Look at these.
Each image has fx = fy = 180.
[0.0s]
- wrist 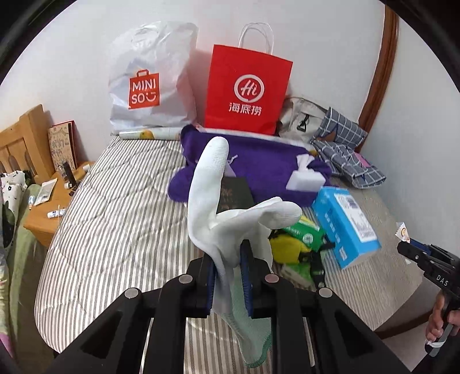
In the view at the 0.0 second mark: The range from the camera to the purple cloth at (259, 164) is 16.5 inches.
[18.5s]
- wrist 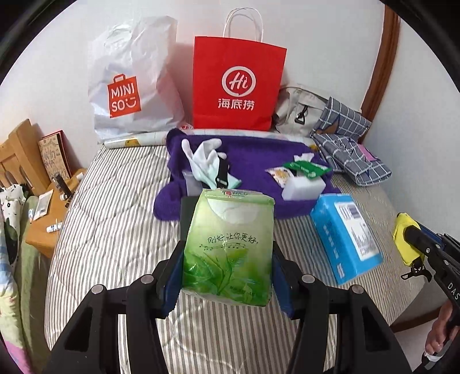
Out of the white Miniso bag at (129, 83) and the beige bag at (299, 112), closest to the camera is the white Miniso bag.
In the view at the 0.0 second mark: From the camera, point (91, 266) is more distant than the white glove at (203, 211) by 3.1 inches.
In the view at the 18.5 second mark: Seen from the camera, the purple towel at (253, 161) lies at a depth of 15.7 inches.
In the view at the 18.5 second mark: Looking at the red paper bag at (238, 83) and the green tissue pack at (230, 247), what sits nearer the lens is the green tissue pack.
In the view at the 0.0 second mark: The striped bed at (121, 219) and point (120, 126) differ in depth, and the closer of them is the striped bed at (121, 219).
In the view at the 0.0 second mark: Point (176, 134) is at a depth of 16.9 inches.
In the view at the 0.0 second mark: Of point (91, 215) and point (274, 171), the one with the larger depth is point (274, 171).
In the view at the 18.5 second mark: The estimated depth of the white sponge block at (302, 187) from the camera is 11.7 inches.
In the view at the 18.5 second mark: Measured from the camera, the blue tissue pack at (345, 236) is 9.0 inches away.
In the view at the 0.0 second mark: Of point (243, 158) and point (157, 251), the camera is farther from point (243, 158).
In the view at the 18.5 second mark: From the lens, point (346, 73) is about 16.7 inches away.
